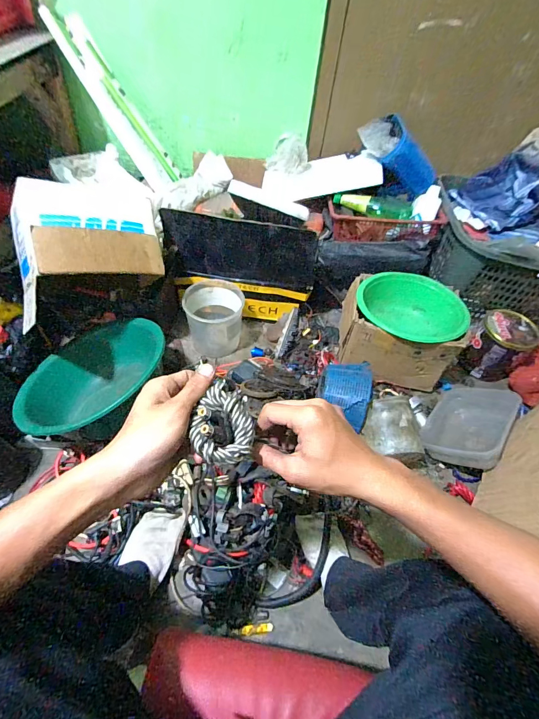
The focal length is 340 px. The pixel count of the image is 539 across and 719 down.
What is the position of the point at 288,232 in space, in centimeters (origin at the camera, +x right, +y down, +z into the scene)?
(4.8, -33.8, 93.2)

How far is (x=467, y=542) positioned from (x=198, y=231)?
90.1cm

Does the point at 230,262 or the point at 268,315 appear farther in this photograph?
the point at 268,315

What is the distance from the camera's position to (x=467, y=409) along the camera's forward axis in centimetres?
96.9

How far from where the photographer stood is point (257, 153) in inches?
43.00

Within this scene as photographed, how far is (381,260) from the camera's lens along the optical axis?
3.544 feet

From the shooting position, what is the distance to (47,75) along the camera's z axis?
0.89 meters

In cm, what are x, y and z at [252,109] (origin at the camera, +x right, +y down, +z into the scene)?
(-5.2, -72.4, 102.2)

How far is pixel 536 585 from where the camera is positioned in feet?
0.82

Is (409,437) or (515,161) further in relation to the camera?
(515,161)

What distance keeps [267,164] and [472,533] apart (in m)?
1.11

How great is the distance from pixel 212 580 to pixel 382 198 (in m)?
1.06

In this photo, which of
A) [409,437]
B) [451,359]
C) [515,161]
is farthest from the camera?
[515,161]

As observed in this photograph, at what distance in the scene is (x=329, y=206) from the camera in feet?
3.39

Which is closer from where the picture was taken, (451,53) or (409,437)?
(409,437)

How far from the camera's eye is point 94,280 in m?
0.88

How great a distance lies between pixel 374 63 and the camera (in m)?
0.97

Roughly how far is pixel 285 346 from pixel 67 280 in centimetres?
60.7

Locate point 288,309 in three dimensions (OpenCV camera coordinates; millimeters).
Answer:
(55, -157, 1087)

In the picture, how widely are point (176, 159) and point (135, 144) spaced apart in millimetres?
166

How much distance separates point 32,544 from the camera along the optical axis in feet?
0.78

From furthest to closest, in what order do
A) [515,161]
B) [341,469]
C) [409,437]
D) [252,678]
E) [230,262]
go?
1. [515,161]
2. [230,262]
3. [409,437]
4. [252,678]
5. [341,469]

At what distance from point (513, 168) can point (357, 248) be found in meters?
0.55
